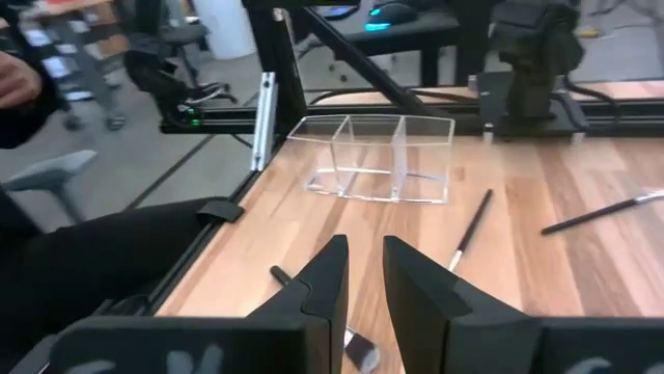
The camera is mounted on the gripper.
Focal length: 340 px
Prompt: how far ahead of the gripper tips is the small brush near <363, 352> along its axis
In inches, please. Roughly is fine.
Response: 4 in

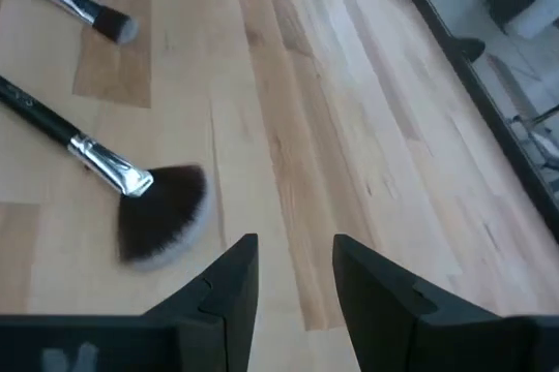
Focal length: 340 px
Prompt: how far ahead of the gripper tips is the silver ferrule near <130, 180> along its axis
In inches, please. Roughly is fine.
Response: 3 in

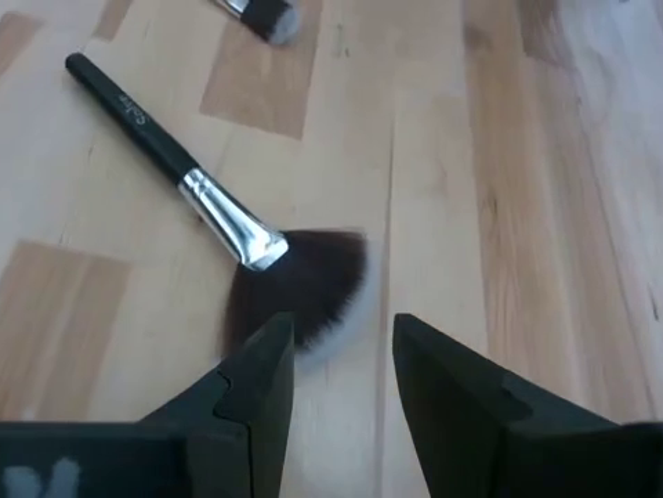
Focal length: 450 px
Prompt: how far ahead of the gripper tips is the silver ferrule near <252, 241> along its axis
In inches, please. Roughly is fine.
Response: 2 in

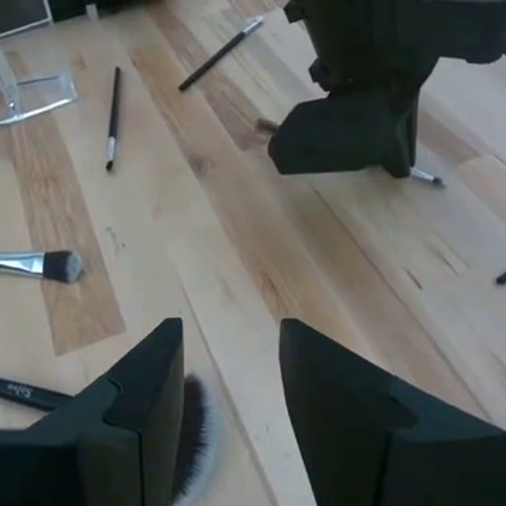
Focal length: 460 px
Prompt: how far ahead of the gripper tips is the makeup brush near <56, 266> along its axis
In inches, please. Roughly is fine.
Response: 7 in

